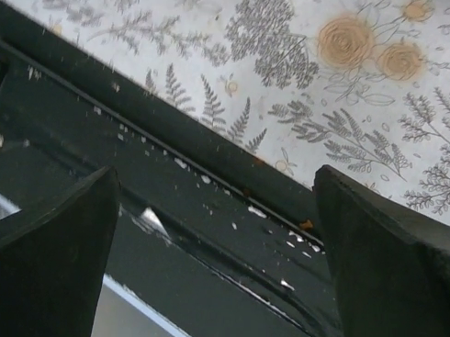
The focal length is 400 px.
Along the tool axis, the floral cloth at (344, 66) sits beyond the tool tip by 14.3 cm.
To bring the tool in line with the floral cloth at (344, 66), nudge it right.
